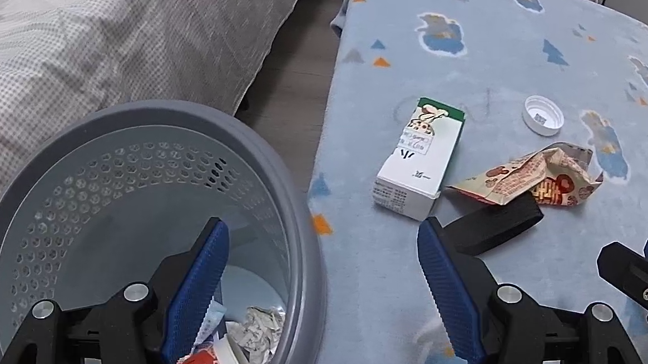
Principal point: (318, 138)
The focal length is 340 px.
Measured from the camera, what are the coordinates of the crumpled snack wrapper along x right, y down, z forward? Please use centimetres.
Answer: (13.3, 2.1, 18.7)
What translation vector, in centimetres, points from the camera to the black oval lid? Axes: x right, y down, z forward.
Answer: (9.9, 4.6, 17.3)
